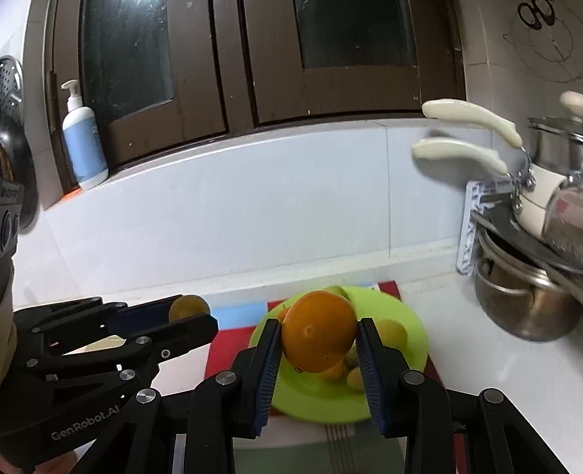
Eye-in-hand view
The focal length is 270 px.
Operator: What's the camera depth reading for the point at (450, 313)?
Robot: 337 millimetres or so.
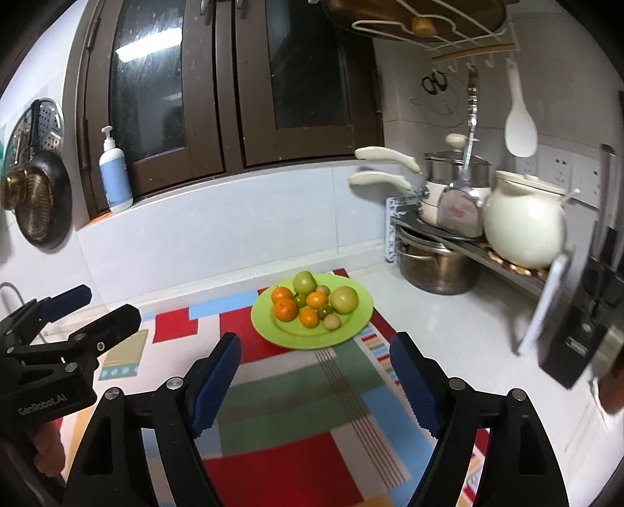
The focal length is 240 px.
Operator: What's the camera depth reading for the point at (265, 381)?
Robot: 312 millimetres or so.
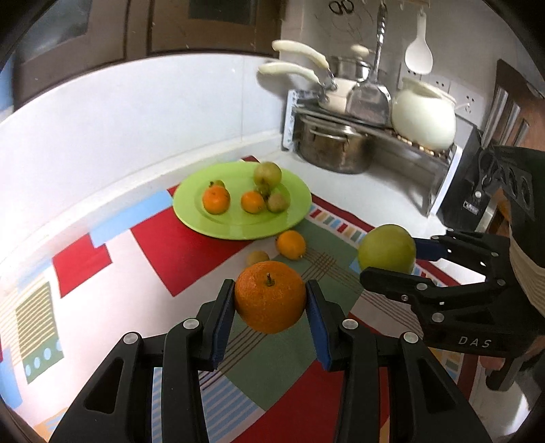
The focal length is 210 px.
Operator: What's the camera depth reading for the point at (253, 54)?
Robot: 378 millimetres or so.
